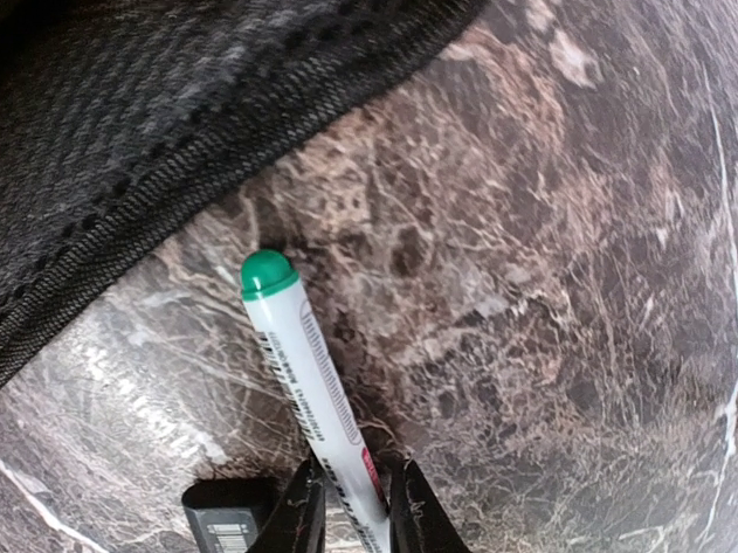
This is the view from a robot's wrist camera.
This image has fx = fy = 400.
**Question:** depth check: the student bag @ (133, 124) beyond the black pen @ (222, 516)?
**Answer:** no

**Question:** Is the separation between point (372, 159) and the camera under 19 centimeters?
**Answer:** yes

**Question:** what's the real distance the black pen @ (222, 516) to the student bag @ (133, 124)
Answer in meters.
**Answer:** 0.088

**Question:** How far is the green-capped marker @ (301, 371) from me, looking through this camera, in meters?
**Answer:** 0.075

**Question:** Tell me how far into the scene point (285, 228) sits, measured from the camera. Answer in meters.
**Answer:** 0.079

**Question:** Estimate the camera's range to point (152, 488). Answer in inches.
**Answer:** 3.5

